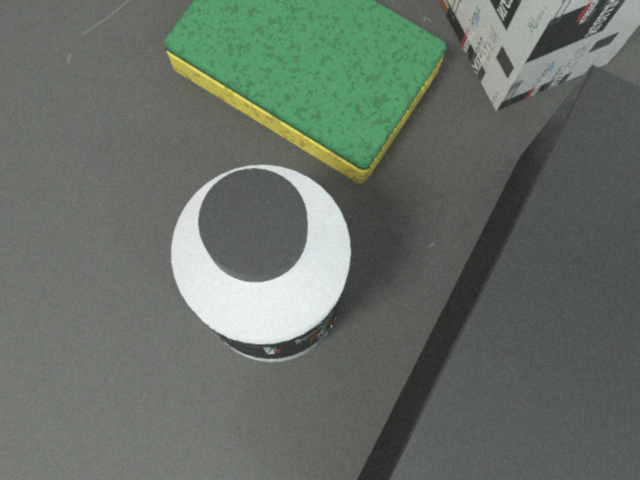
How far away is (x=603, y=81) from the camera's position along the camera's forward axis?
267 millimetres

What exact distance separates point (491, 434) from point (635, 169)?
96mm

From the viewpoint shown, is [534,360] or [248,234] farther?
[534,360]

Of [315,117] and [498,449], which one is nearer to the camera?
[498,449]

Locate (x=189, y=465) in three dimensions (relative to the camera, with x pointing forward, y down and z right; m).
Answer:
(0.333, 0.092, -0.053)

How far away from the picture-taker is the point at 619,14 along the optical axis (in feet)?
1.027

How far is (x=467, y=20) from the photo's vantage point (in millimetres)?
356

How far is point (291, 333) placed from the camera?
0.840 feet

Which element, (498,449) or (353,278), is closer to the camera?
(498,449)

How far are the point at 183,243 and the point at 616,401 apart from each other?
0.139 metres

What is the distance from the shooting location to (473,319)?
0.818ft

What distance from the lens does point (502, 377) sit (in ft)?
0.806

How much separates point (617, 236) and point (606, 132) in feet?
0.113

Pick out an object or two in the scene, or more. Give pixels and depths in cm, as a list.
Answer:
- bottle [263, 260]: 22.2 cm

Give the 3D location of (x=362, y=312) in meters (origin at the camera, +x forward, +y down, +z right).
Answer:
(0.348, 0.031, 0.018)

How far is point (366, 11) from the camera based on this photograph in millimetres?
350

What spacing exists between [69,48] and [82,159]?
54mm

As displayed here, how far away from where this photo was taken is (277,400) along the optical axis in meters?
0.339
